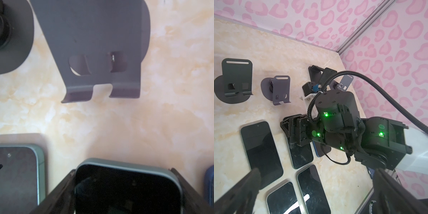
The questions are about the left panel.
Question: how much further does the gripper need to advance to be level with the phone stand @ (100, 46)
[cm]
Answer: Approx. 2.2 cm.

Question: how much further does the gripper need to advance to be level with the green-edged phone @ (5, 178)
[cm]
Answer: Approx. 0.7 cm.

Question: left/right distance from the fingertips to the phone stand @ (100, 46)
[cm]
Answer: Probably 1.3 cm left.

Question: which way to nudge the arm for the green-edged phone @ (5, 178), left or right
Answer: Should be left.

